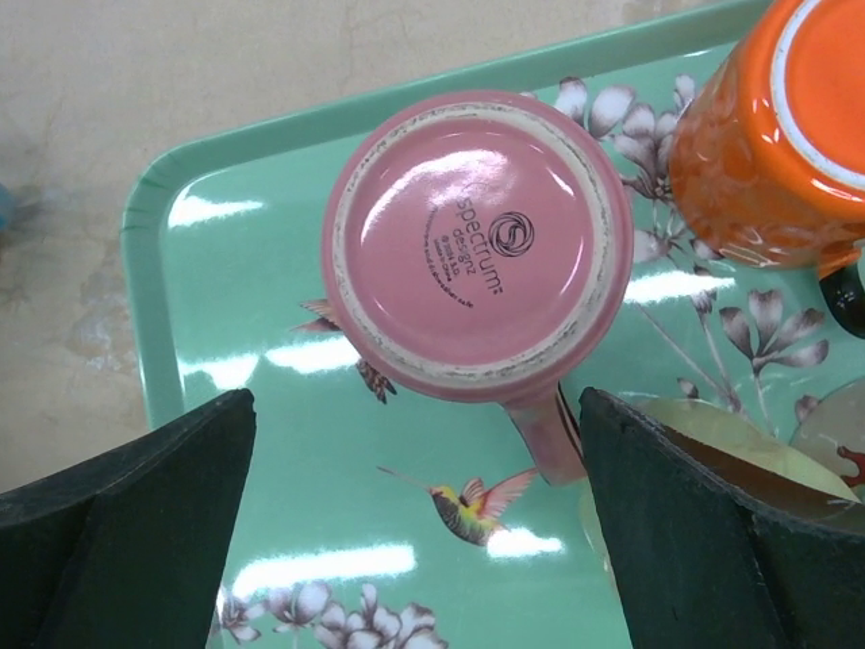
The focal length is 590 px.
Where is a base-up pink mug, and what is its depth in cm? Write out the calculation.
Location: (477, 237)
Endpoints: (442, 398), (511, 94)
Apparent size = sqrt((511 - 442)**2 + (398 - 94)**2) = 312 px
True size ~ 8.3 cm
Depth = focal length * true size / apparent size = 590 * 8.3 / 312 = 15.7 cm
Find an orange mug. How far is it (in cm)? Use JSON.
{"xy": [827, 149], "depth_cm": 16.8}
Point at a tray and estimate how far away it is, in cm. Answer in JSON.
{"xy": [354, 573], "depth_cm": 28.1}
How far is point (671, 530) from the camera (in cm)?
9.7
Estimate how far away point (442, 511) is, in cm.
27.3
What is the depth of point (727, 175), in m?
0.200
